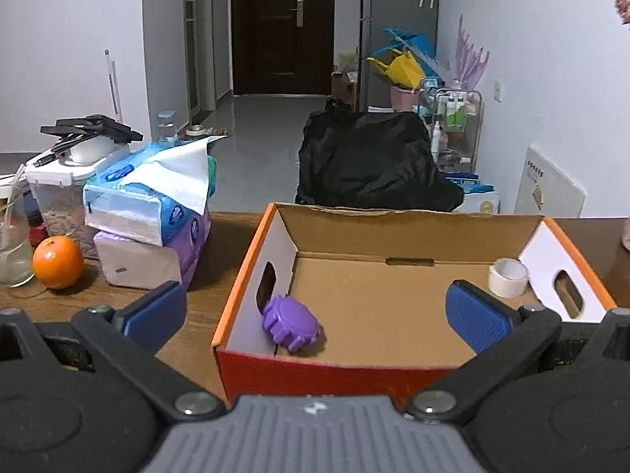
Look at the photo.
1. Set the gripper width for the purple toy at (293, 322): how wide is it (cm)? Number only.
5.0
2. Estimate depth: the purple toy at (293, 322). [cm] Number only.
32.6
